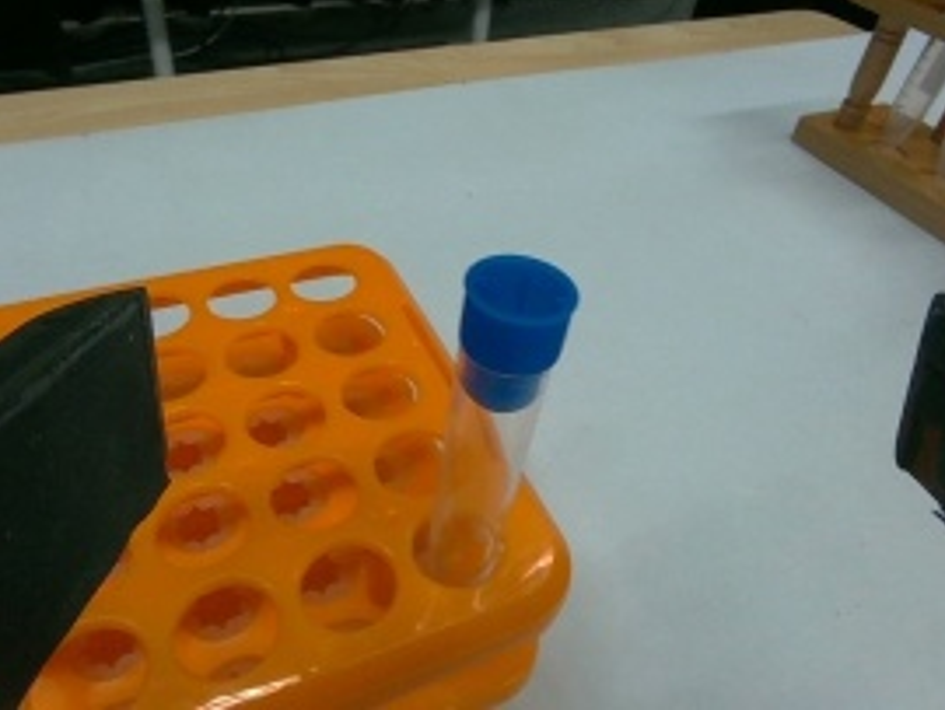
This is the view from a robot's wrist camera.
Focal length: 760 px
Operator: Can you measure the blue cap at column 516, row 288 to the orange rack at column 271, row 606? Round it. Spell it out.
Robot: Eight centimetres
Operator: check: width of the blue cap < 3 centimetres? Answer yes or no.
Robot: Yes
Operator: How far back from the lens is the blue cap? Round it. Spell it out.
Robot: Eleven centimetres
